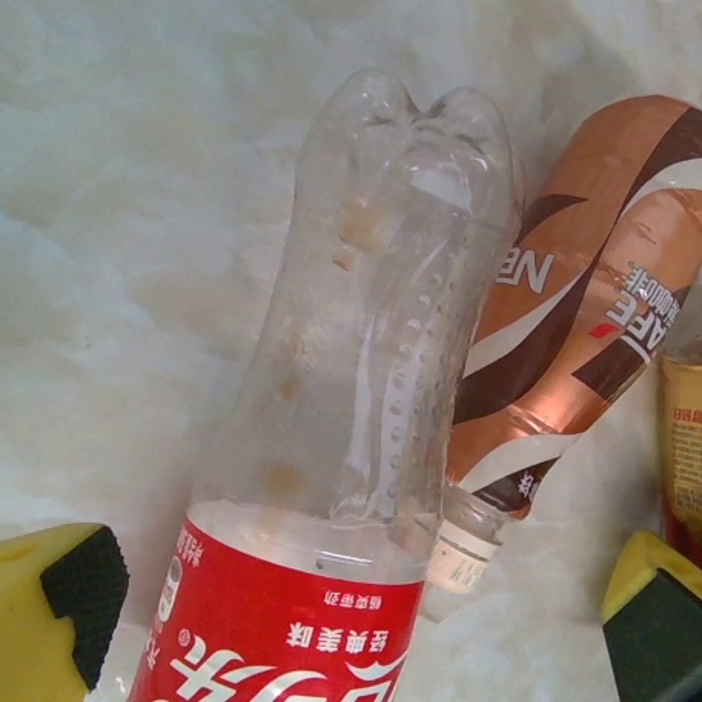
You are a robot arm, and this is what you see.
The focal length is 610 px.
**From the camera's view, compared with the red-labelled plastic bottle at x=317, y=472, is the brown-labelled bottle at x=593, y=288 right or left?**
Right

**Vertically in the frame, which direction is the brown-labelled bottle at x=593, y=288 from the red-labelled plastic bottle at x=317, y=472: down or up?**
Up

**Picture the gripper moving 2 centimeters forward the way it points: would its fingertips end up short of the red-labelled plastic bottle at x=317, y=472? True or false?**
True

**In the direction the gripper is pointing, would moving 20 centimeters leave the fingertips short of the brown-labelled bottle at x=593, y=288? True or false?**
False

